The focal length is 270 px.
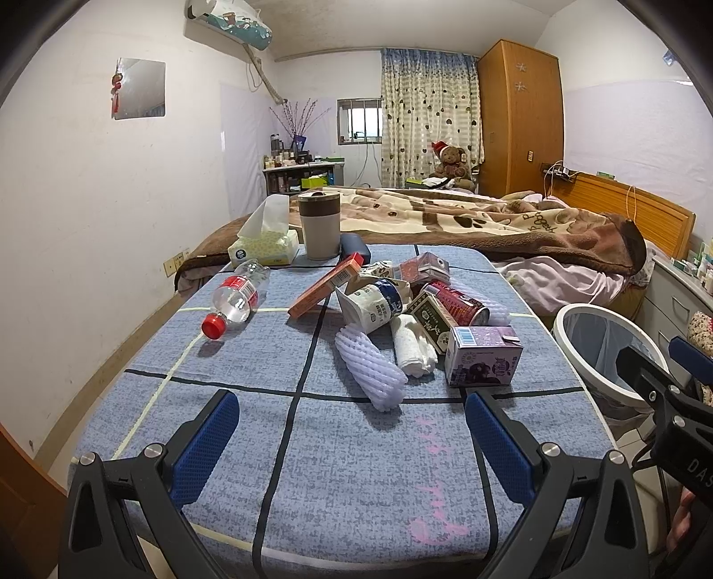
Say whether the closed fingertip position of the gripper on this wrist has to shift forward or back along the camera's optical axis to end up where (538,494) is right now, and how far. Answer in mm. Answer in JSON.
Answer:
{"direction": "back", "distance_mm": 85}

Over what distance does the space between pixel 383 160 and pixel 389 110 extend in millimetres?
558

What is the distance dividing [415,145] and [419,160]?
0.16m

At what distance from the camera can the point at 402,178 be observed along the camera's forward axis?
2.55m

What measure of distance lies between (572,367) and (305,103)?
314.2 cm

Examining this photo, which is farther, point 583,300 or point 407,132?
point 407,132

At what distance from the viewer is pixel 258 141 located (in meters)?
2.11

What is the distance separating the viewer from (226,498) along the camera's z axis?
0.16 m

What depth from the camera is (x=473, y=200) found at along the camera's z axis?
149.6 cm

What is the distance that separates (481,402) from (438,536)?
0.12 metres

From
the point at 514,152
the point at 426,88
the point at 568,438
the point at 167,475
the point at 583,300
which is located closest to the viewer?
the point at 167,475

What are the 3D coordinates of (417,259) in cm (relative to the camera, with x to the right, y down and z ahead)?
(8.6, -7.1, 36.1)

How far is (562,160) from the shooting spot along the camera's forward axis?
1531mm

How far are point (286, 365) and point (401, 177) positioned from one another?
8.977 ft

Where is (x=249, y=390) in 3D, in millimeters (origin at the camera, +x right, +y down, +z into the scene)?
(-106, 80, 258)

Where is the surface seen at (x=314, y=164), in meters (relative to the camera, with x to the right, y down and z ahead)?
(-0.365, -1.398, 2.298)

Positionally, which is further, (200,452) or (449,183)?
(449,183)

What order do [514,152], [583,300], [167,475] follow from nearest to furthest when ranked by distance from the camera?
[167,475]
[583,300]
[514,152]

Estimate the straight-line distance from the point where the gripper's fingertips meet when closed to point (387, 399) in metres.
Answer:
0.10

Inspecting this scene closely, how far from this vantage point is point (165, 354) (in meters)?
0.30

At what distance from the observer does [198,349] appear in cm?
31.2

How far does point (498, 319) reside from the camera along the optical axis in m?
0.32

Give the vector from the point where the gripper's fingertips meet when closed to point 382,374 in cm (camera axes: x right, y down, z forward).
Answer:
(2.6, 2.0, 10.4)

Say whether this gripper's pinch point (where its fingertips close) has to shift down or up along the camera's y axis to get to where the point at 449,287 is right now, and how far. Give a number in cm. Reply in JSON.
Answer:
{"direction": "up", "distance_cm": 6.6}

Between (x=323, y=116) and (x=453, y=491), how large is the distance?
311.7 centimetres

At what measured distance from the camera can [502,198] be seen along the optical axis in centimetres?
185.9
